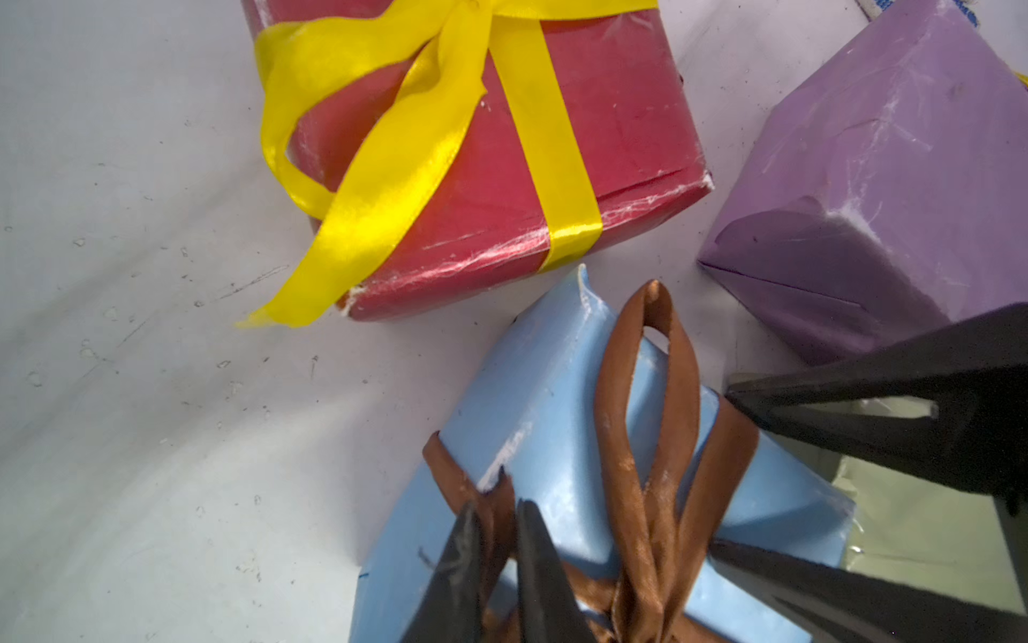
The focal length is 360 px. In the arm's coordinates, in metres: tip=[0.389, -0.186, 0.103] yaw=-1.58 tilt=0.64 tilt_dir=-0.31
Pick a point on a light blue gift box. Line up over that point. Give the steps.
Light blue gift box: pixel (546, 446)
Spot straight below the gripper: (506, 521)
Gap right in the image ≈ 0.012 m
Gap up in the image ≈ 0.017 m
Image right, in the arm's axes = (cos(yaw), sin(yaw)) = (cos(-1.58), sin(-1.58)) = (-0.009, -1.000)
Image up, in the arm's axes = (-sin(yaw), cos(yaw)) = (1.000, -0.009)
Move = gap right × image right + gap up × image up = 0.012 × (-0.009, -1.000) + 0.017 × (1.000, -0.009) = (0.017, -0.012) m
New position = tip + move = (0.389, -0.186) + (0.017, -0.012) = (0.406, -0.198) m
Distance to move = √(0.017² + (-0.012)²) = 0.021 m
Lined up to begin with (within 0.02 m)? 0.021 ≥ 0.02, so no
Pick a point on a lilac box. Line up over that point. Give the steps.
Lilac box: pixel (891, 167)
Spot straight below the gripper: (506, 521)
Gap right in the image ≈ 0.160 m
Gap up in the image ≈ 0.112 m
Image right, in the arm's axes = (cos(yaw), sin(yaw)) = (cos(-1.58), sin(-1.58)) = (-0.009, -1.000)
Image up, in the arm's axes = (-sin(yaw), cos(yaw)) = (1.000, -0.009)
Move = gap right × image right + gap up × image up = 0.160 × (-0.009, -1.000) + 0.112 × (1.000, -0.009) = (0.111, -0.161) m
New position = tip + move = (0.389, -0.186) + (0.111, -0.161) = (0.500, -0.347) m
Distance to move = √(0.111² + (-0.161)²) = 0.196 m
Lined up to begin with (within 0.02 m)? 0.196 ≥ 0.02, so no
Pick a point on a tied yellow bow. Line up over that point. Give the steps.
Tied yellow bow: pixel (390, 156)
Spot straight below the gripper: (506, 521)
Gap right in the image ≈ -0.032 m
Gap up in the image ≈ 0.084 m
Image right, in the arm's axes = (cos(yaw), sin(yaw)) = (cos(-1.58), sin(-1.58)) = (-0.009, -1.000)
Image up, in the arm's axes = (-sin(yaw), cos(yaw)) = (1.000, -0.009)
Move = gap right × image right + gap up × image up = -0.032 × (-0.009, -1.000) + 0.084 × (1.000, -0.009) = (0.084, 0.031) m
New position = tip + move = (0.389, -0.186) + (0.084, 0.031) = (0.473, -0.155) m
Distance to move = √(0.084² + 0.031²) = 0.090 m
Lined up to begin with (within 0.02 m)? 0.090 ≥ 0.02, so no
